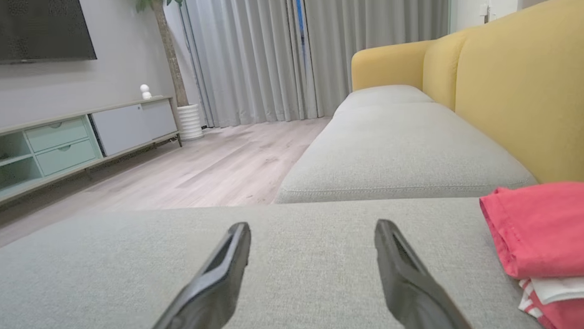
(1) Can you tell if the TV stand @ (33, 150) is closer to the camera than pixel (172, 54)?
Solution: yes
